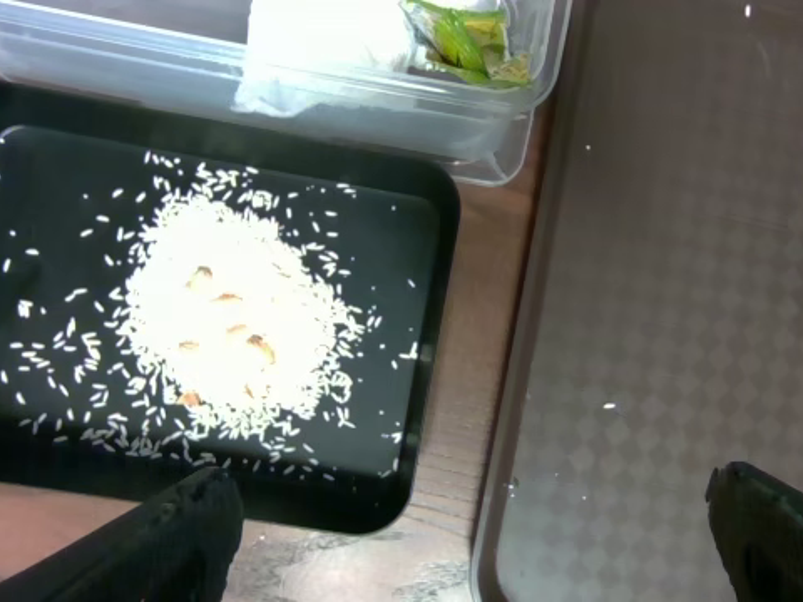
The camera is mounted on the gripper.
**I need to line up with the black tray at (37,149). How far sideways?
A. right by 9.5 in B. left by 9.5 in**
B

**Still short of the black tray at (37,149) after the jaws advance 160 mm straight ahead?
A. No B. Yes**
B

